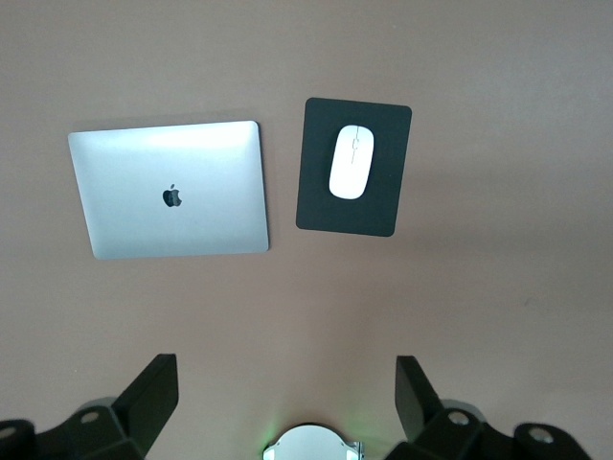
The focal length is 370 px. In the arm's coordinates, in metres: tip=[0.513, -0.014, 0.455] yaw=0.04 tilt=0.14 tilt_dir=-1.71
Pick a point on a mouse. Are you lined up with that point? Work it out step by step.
Mouse: at (351, 160)
Spot straight below the gripper: (310, 207)
Error right in the picture: about 0.066 m
Error up in the picture: about 0.076 m
Picture right, in the arm's axes = (cos(yaw), sin(yaw)) = (cos(0.04), sin(0.04)) = (0.999, 0.040)
Picture up, in the arm's axes = (-sin(yaw), cos(yaw)) = (-0.040, 0.999)
Move = error right * picture right + error up * picture up = 0.066 * (0.999, 0.040) + 0.076 * (-0.040, 0.999) = (0.063, 0.079) m
New position = tip + move = (0.513, -0.014) + (0.063, 0.079) = (0.576, 0.065) m
Distance to move = sqrt(0.063^2 + 0.079^2) = 0.101 m
Lined up (within 0.02 m)? 0.101 >= 0.02, so no
